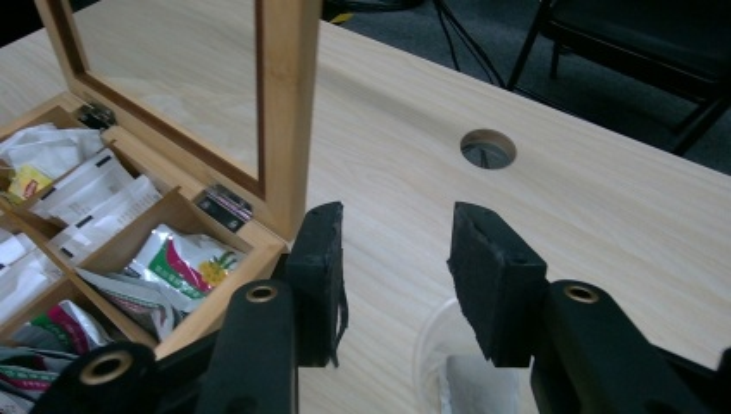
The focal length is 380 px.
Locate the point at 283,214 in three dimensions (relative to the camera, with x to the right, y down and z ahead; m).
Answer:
(-0.042, 0.004, 0.196)

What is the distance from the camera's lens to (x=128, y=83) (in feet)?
1.323

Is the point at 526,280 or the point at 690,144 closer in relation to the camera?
the point at 526,280

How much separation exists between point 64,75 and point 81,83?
0.075ft

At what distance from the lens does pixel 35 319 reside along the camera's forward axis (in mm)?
181

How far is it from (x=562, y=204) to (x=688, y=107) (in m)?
1.355

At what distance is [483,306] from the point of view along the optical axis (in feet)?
0.267

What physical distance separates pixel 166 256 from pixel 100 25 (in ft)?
1.406

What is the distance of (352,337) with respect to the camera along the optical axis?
9.74 inches

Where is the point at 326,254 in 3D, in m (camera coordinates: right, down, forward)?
(-0.007, 0.010, 0.074)

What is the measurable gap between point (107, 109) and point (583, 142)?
0.388 meters

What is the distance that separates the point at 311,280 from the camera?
0.072 m

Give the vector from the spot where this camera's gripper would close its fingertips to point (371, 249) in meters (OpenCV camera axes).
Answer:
(-0.004, 0.026, 0.171)

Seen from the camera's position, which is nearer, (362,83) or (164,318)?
(164,318)

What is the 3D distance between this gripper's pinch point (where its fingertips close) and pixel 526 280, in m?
0.047

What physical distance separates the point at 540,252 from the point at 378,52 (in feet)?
0.920

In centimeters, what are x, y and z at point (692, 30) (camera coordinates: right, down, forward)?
(68.7, -37.0, 78.2)

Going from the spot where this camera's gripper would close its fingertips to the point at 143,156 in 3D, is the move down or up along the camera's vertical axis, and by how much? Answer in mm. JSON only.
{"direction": "up", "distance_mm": 39}

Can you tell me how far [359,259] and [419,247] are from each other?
0.046m

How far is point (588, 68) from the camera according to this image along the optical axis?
1.373 m

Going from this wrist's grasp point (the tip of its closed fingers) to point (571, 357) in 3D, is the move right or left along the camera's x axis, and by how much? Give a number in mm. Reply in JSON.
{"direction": "right", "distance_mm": 23}

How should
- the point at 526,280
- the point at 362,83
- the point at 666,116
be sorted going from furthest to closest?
the point at 666,116 → the point at 362,83 → the point at 526,280

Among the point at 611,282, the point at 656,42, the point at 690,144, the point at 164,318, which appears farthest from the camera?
the point at 690,144

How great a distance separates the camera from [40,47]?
449 millimetres

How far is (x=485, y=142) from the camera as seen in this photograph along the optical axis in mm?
349

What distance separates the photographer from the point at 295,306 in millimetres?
70

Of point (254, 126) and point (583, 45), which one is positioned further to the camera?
point (583, 45)
